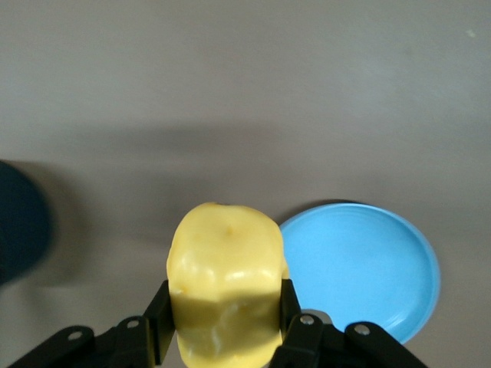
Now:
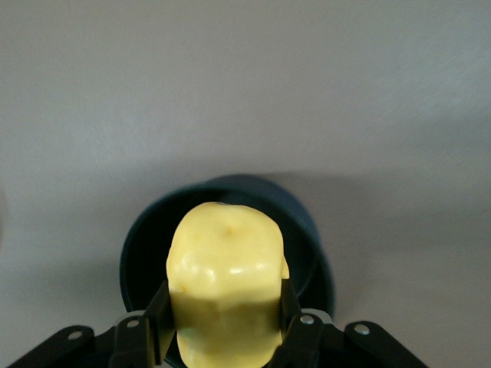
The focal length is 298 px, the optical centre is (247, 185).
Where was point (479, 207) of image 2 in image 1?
[149, 199]
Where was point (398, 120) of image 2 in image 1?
[94, 129]
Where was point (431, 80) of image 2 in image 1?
[113, 102]
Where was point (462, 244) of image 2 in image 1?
[141, 225]
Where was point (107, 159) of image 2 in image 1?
out of view
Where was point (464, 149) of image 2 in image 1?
[137, 156]
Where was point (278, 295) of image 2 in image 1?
on the gripper
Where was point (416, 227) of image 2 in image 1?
[111, 209]
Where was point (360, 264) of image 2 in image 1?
[77, 232]
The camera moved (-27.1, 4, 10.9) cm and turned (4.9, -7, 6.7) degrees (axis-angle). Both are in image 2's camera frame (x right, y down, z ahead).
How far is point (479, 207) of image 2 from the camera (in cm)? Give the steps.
In image 1: (149, 199)
Lens distortion: small
Corrected for the turn = (149, 199) rotated by (-4.9, 7, -6.7) degrees = (191, 233)
Disparity in x = 191 - 479 = -288 px
Pixels from centre = 191 - 247 = -56 px
Depth = (focal length * move right - pixels from centre * move ahead) / disparity = (298 * (-27.1) - (-56) * 10.9) / (-288) = (-8075.8 - (-610.4)) / (-288) = -7465.4 / (-288) = 25.9 cm
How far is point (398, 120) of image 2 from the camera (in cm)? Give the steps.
In image 1: (94, 129)
Lens distortion: small
Corrected for the turn = (94, 129) rotated by (-4.9, 7, -6.7) degrees = (135, 172)
Disparity in x = 135 - 398 = -263 px
Pixels from centre = 135 - 247 = -112 px
Depth = (focal length * move right - pixels from centre * move ahead) / disparity = (298 * (-27.1) - (-112) * 10.9) / (-263) = (-8075.8 - (-1220.8)) / (-263) = -6855 / (-263) = 26.1 cm
